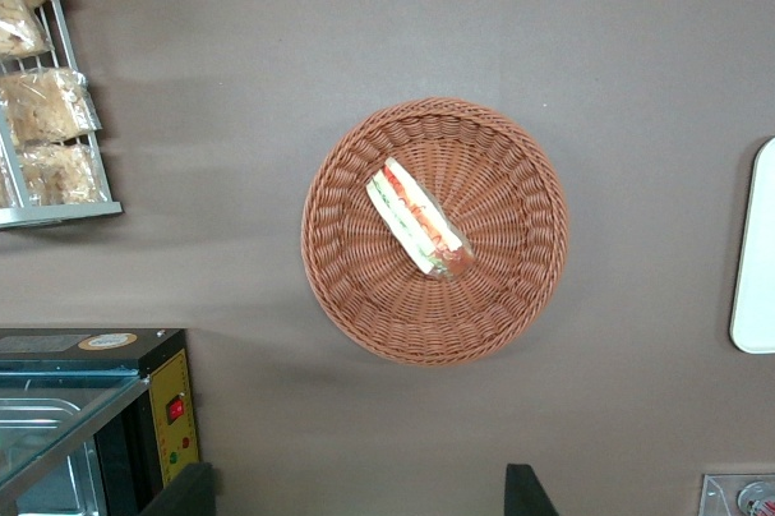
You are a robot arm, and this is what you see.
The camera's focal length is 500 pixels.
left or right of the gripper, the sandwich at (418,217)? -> right
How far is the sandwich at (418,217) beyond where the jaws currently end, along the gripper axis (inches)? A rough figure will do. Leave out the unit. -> 14
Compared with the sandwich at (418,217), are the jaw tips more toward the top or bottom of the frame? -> bottom
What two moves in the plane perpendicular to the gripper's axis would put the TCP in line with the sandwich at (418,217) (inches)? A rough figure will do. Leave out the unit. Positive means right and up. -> (1, 4)
